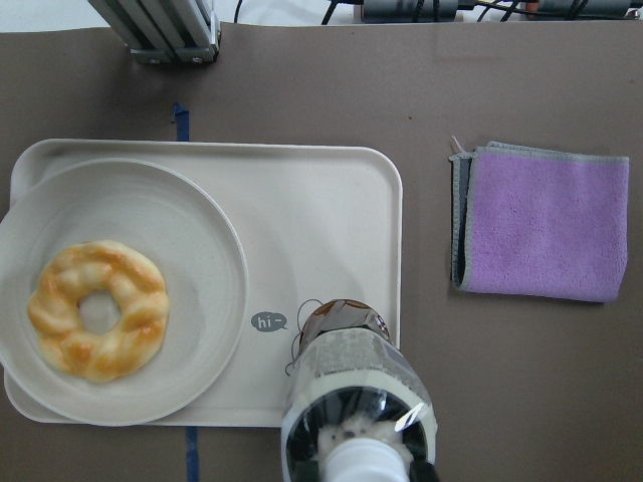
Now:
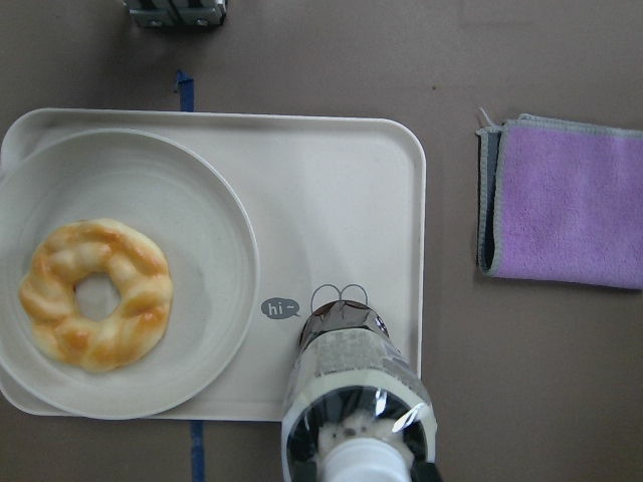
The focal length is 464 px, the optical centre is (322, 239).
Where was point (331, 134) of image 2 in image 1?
[315, 160]
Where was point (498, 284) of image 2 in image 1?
[470, 298]
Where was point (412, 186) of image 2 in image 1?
[390, 208]
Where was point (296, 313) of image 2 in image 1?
[284, 326]
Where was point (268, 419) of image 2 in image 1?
[258, 425]
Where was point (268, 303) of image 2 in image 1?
[258, 317]
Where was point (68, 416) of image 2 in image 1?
[72, 423]
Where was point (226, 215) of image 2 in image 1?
[218, 236]
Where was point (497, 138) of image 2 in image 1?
[468, 163]
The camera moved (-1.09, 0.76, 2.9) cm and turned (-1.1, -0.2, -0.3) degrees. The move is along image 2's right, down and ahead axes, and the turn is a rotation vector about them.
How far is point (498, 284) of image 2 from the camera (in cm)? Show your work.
Match in image 1: (470, 298)
Lens distortion: small
With the camera's turn undone = (470, 298) rotated by (1.1, 0.2, 0.3) degrees = (471, 290)
Parallax in x = 471 - 498 = -27 px
Pixels from centre = 471 - 322 = 149 px
Depth = (focal length * move right - pixels from centre * move ahead) / parallax = (464 * (-1.09) - 149 * 2.9) / (-27) = (-505.76 - 432.1) / (-27) = -937.86 / (-27) = 34.7 cm
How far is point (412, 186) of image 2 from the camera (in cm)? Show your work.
Match in image 1: (390, 208)
Lens distortion: small
With the camera's turn undone = (390, 208) rotated by (1.1, 0.2, 0.3) degrees = (392, 199)
Parallax in x = 392 - 412 = -20 px
Pixels from centre = 392 - 322 = 70 px
Depth = (focal length * move right - pixels from centre * move ahead) / parallax = (464 * (-1.09) - 70 * 2.9) / (-20) = (-505.76 - 203) / (-20) = -708.76 / (-20) = 35.4 cm
